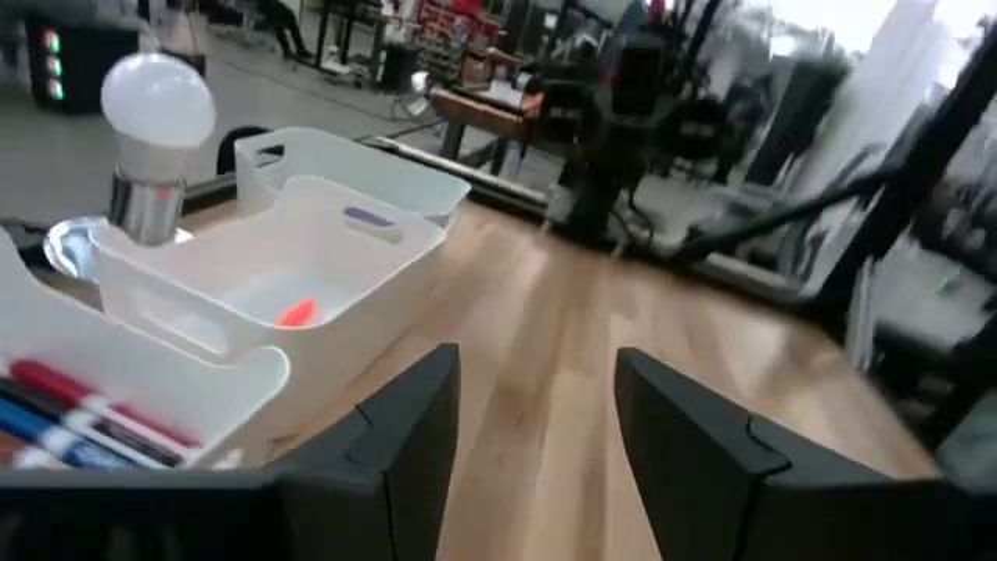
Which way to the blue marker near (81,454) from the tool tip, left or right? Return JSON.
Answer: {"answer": "left"}
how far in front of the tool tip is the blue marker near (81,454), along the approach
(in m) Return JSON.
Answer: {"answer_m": 0.088}
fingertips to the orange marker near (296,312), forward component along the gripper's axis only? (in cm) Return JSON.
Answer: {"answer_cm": 24.2}
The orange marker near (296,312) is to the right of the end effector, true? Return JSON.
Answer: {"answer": false}
